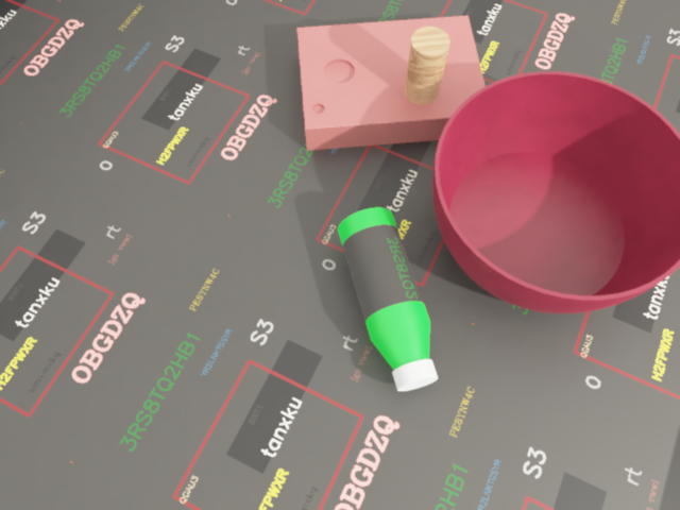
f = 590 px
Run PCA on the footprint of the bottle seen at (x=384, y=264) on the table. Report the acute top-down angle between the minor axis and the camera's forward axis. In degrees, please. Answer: 75°
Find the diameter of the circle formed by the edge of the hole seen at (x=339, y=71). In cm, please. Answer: 2.8cm
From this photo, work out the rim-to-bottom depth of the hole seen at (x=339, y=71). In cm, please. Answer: 0.4cm
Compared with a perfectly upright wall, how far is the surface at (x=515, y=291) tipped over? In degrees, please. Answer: 5°
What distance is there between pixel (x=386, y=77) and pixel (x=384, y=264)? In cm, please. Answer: 18.9cm
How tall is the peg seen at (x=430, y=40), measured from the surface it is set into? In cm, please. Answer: 5.9cm
